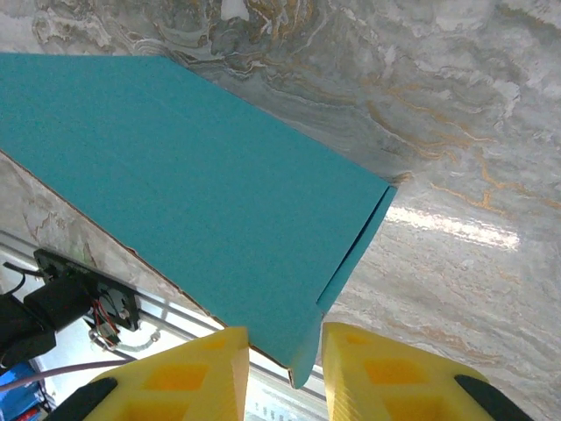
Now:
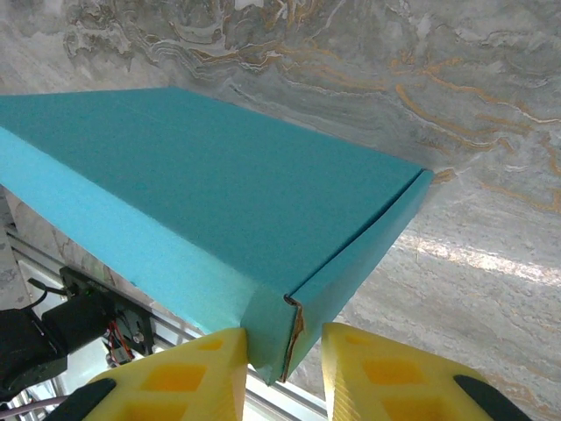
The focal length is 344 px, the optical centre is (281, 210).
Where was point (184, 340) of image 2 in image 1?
[168, 315]
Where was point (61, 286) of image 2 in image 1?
[37, 268]
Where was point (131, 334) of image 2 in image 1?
[115, 311]
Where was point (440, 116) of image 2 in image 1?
[401, 129]
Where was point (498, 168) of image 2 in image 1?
[444, 173]
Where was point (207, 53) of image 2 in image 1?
[193, 56]
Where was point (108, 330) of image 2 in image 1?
[91, 308]
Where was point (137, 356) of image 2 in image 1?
[122, 331]
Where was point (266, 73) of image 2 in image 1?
[250, 80]
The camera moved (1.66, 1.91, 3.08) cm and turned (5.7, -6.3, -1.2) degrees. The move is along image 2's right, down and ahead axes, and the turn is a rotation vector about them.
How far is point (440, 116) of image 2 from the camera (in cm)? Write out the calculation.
Same point in image 1: (401, 129)
Lens distortion: small
With the camera's turn undone = (401, 129) rotated by (-5.7, 6.3, 1.2) degrees = (444, 165)
Parallax in y = 165 - 116 = 49 px
Pixels from centre = 165 - 210 = -45 px
Depth = (focal length * move down - pixels from centre * move ahead) / parallax = (344 * 1.91 - (-45) * 3.08) / 49 = (657.04 - (-138.6)) / 49 = 795.64 / 49 = 16.2 cm
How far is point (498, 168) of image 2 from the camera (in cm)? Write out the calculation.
Same point in image 1: (444, 173)
Lens distortion: small
With the camera's turn undone = (444, 173) rotated by (-5.7, 6.3, 1.2) degrees = (492, 210)
Parallax in y = 210 - 168 = 42 px
Pixels from centre = 210 - 210 = 0 px
Depth = (focal length * move down - pixels from centre * move ahead) / parallax = (344 * 1.91 - 0 * 3.08) / 42 = (657.04 - 0) / 42 = 657.04 / 42 = 15.6 cm
